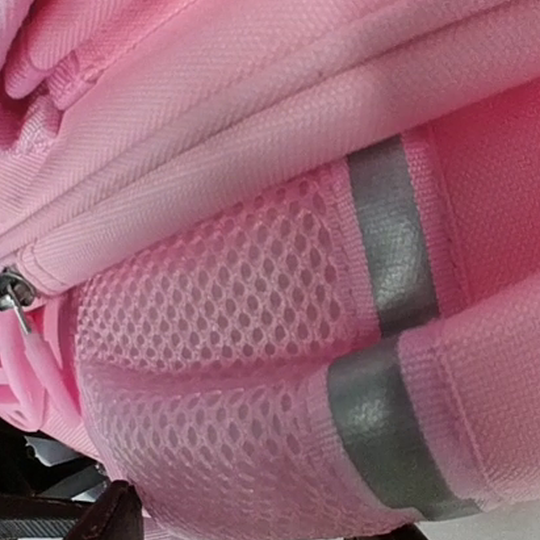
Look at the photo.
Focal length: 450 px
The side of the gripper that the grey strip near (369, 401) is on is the right.
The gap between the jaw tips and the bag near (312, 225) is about 0.06 m.
